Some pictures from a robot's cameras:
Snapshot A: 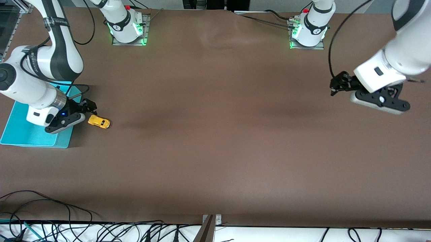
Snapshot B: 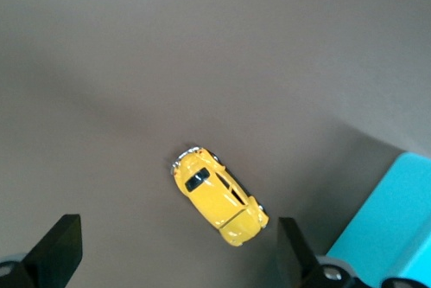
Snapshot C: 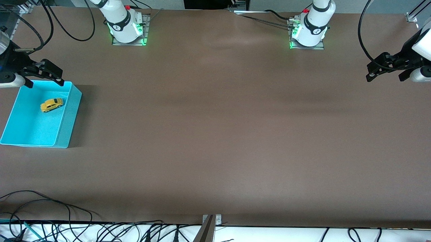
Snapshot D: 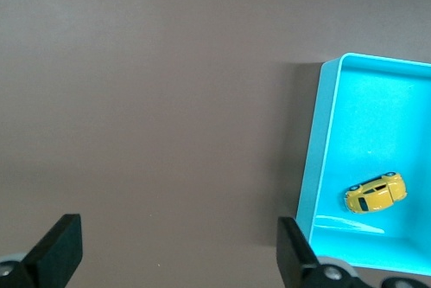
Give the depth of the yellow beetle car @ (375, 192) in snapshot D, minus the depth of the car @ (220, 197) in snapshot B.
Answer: 26.0cm
